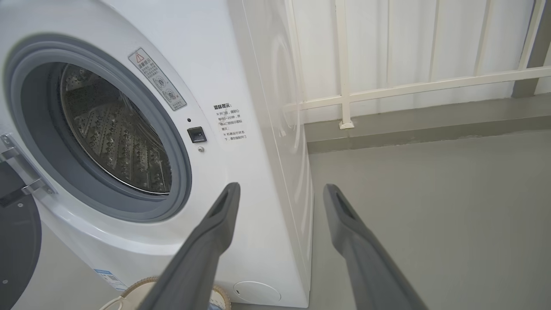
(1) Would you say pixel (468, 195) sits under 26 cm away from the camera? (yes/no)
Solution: no
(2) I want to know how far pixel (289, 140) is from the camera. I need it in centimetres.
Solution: About 40.3 cm.
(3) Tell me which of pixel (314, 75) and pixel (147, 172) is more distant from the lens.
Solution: Pixel (314, 75) is the farther one.
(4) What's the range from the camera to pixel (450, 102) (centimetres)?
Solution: I'd estimate 104.5 cm.
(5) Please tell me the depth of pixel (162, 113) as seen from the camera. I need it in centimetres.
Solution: 28.1 cm from the camera.
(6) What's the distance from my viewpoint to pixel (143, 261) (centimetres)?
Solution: Estimated at 46.9 cm.
